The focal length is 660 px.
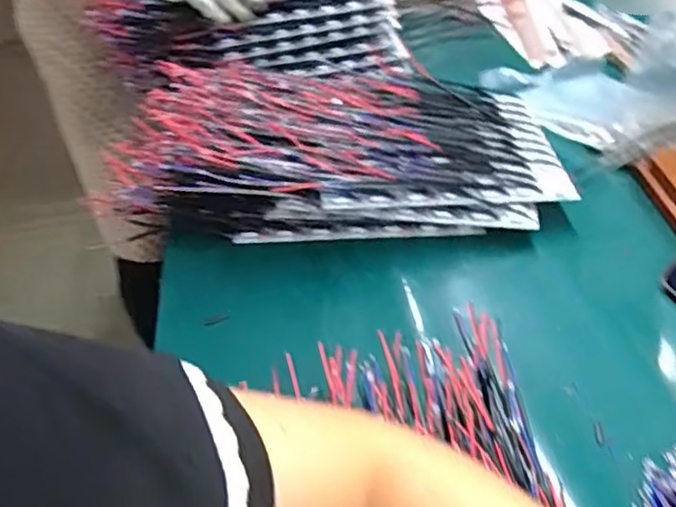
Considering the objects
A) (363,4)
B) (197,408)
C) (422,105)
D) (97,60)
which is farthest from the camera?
(97,60)

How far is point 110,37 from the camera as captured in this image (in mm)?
895

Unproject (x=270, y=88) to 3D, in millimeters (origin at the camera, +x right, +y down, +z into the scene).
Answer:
(-66, -165, 697)

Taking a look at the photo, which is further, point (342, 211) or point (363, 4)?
point (363, 4)

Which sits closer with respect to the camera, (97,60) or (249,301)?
(249,301)

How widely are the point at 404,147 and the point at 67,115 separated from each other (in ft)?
2.346

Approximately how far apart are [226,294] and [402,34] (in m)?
0.473

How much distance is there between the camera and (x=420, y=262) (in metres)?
0.613

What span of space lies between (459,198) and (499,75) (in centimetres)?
33.5

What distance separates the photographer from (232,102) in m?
0.673

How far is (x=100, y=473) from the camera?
0.588 feet

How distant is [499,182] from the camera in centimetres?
62.1

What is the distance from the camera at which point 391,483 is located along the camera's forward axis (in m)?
0.249

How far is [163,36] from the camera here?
34.97 inches

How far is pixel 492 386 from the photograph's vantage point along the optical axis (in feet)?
1.572

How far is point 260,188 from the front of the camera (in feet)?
1.997

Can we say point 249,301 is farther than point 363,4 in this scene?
No

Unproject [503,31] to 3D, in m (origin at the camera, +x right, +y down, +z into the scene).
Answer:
(0.241, -0.318, 0.956)

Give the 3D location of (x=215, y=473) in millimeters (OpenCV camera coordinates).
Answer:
(-38, 69, 207)

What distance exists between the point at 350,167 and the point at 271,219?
0.093 meters

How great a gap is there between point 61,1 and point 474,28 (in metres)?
0.581

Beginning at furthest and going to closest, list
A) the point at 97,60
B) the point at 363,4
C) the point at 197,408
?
1. the point at 97,60
2. the point at 363,4
3. the point at 197,408

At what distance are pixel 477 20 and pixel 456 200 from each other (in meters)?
0.430
